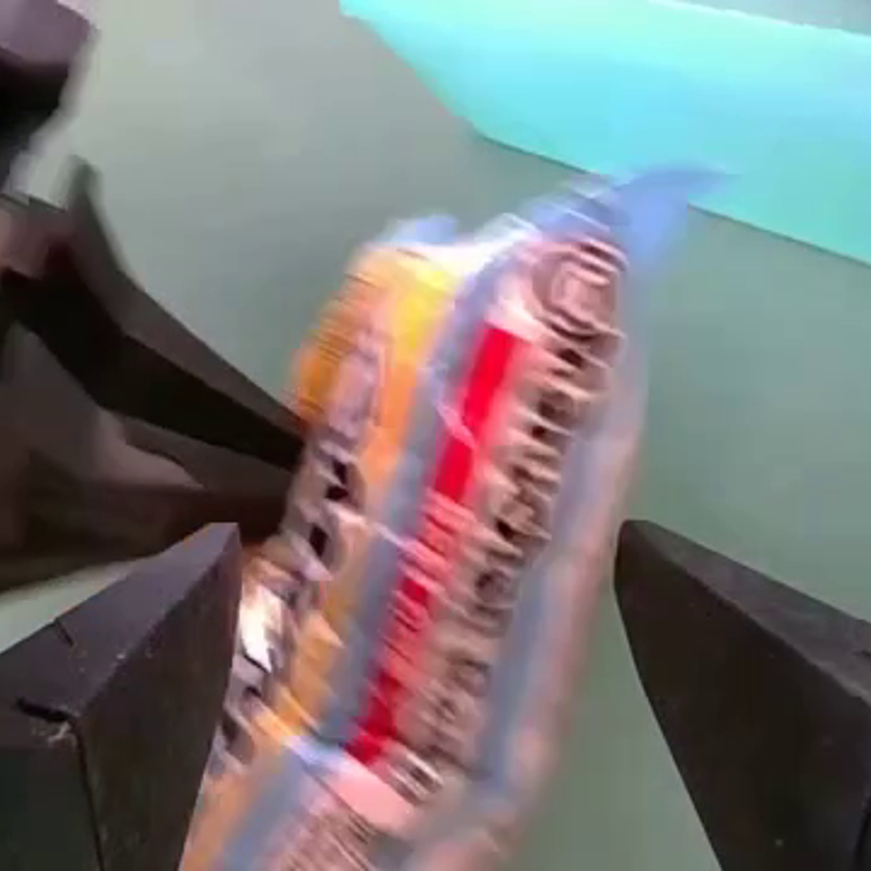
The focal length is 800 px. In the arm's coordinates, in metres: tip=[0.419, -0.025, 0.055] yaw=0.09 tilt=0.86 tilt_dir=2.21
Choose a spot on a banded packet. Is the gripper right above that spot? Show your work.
Banded packet: pixel (422, 579)
Where the gripper would land: (511, 590)
Error right in the picture ≈ -0.013 m
Error up in the picture ≈ 0.001 m
Picture right, in the arm's axes = (cos(yaw), sin(yaw)) = (cos(0.09), sin(0.09)) = (0.996, 0.090)
Picture up, in the arm's axes = (-sin(yaw), cos(yaw)) = (-0.090, 0.996)
Move = error right × picture right + error up × picture up = -0.013 × (0.996, 0.090) + 0.001 × (-0.090, 0.996) = (-0.013, 0.000) m
Goal = tip + move = (0.419, -0.025) + (-0.013, 0.000) = (0.406, -0.025) m
Distance to move = √((-0.013)² + 0.000²) = 0.013 m
Lined up (within 0.02 m)? 0.013 < 0.02, so yes
